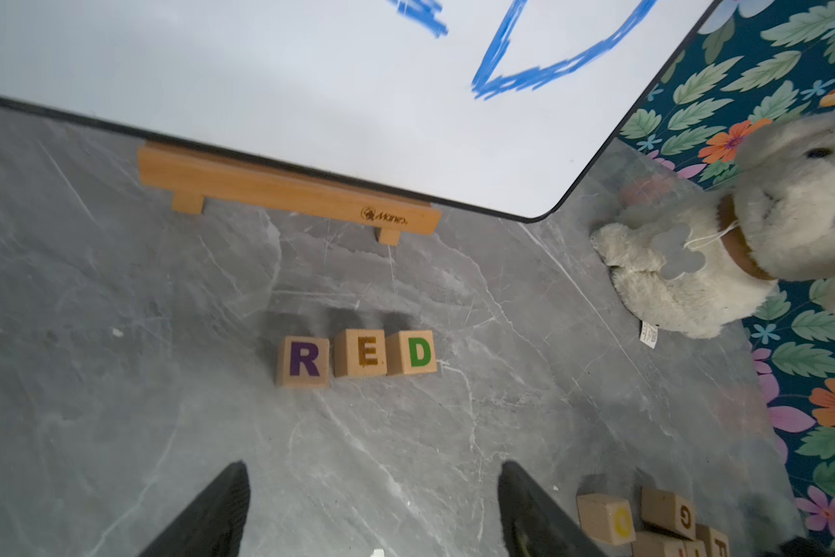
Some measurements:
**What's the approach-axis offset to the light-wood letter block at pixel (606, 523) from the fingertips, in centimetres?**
Along the gripper's pointing direction, the light-wood letter block at pixel (606, 523) lies ahead of the fingertips by 10.0 centimetres.

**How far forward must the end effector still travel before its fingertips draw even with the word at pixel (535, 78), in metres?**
Only counting the approach direction, the word at pixel (535, 78) is forward of the fingertip plane by 0.183 metres.

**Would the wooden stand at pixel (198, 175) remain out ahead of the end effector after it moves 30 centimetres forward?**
no

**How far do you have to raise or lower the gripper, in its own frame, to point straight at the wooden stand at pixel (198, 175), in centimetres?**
In the gripper's own frame, the vertical correction needed to align with the wooden stand at pixel (198, 175) is 6.1 centimetres up.

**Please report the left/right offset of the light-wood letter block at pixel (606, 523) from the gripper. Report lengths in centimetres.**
The lateral move that lines the hand up with the light-wood letter block at pixel (606, 523) is 19.2 centimetres right.

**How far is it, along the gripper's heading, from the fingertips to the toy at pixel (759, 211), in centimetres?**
The approach depth from the fingertips to the toy at pixel (759, 211) is about 21.5 centimetres.

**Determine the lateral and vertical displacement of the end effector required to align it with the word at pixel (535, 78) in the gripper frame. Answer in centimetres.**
To center the word at pixel (535, 78) on the tool axis, the gripper moves 10.1 centimetres right and 10.9 centimetres up.

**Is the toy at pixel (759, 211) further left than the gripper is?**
no

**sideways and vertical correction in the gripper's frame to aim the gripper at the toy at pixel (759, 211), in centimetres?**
The alignment correction needed for the toy at pixel (759, 211) in the tool frame is 32.4 centimetres right and 2.1 centimetres up.

